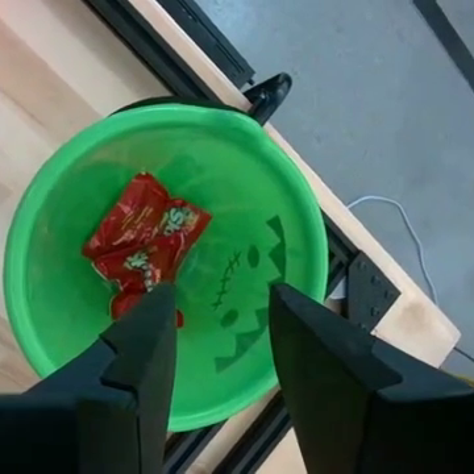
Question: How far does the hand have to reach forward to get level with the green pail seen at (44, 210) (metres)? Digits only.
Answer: 0.10

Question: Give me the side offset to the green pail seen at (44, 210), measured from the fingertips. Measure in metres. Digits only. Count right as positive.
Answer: -0.08

